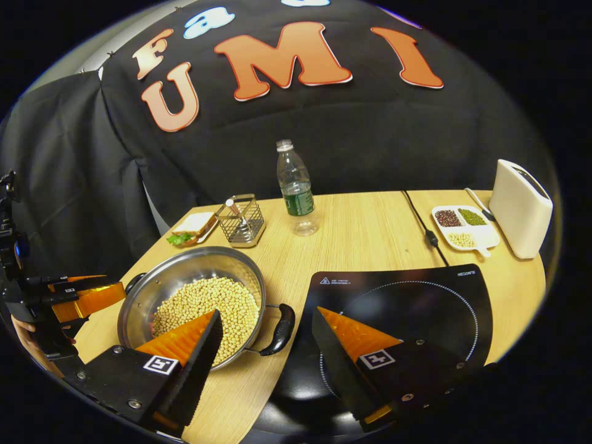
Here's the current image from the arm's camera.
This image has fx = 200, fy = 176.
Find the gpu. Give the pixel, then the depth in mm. Not visible.
Locate the light wood-grain table and estimate the distance from the camera (mm). (360, 234), 411 mm
